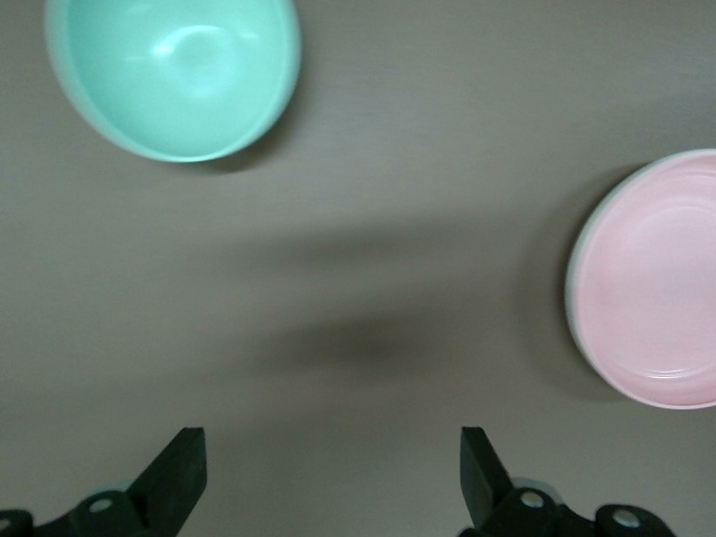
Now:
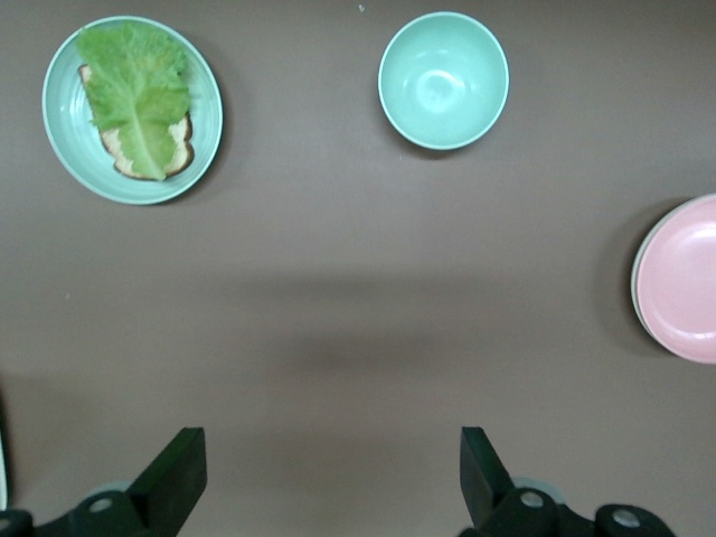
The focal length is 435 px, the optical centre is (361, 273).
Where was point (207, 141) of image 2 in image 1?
out of view
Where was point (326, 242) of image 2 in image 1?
[97, 326]
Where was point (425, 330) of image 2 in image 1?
[279, 425]
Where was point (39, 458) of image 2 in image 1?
out of view
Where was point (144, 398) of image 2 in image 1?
out of view
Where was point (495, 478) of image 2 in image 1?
on the gripper
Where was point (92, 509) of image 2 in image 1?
on the gripper
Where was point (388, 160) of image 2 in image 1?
[160, 187]
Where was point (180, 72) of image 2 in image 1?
out of view
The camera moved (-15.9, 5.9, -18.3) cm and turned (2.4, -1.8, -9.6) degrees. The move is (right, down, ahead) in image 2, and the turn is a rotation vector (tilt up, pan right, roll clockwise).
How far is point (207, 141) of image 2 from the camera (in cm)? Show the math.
Same point in image 1: out of view, so can't triangulate
Depth by eye ≈ 49.7 cm
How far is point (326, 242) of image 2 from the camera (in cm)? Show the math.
Same point in image 1: (97, 326)
Lens distortion: small
Without the rotation = (97, 326) rotated by (-2.4, 1.8, 9.6) degrees = (108, 300)
Shift in x = 108 - 326 = -218 px
Pixels from centre = 108 - 361 = -253 px
Depth = (focal length × move right - pixels from centre × move ahead) / shift = (435 × (-15.9) - (-253) × (-18.3)) / (-218) = (-6916.5 - 4629.9) / (-218) = -11546.4 / (-218) = 53.0 cm
